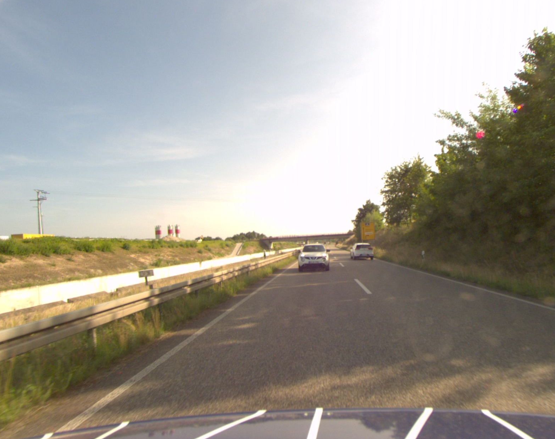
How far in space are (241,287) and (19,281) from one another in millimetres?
48351

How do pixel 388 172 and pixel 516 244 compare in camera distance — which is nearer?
pixel 516 244

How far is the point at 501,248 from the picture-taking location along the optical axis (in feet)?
51.9

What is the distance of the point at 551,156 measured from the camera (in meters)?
11.0

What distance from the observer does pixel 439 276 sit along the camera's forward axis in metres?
13.9

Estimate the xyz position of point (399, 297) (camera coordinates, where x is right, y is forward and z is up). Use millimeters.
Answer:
(3668, 9034, -2318)

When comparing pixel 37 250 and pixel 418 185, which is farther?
pixel 37 250

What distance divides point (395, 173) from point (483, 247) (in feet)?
107

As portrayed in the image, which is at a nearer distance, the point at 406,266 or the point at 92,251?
the point at 406,266

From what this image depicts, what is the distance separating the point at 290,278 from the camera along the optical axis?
15.5 m

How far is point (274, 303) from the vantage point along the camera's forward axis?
9.18 meters

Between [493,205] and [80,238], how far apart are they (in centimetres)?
8336

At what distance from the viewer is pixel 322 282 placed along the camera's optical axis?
1331cm

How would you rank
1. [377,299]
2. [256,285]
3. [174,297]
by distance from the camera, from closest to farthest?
[174,297] < [377,299] < [256,285]

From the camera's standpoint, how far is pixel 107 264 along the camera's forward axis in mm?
68382

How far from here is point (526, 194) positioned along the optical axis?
38.9 feet

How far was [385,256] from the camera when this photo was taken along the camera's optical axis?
28002 millimetres

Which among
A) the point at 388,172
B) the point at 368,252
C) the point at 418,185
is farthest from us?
the point at 388,172

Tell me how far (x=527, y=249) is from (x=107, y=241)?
266 ft

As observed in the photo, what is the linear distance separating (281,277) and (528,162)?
42.2 ft

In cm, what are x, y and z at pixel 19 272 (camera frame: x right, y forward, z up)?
(-3541, 5034, -770)

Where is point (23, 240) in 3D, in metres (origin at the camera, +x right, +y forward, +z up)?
(-43.35, 63.05, -4.12)

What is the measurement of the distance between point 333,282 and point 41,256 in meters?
61.8
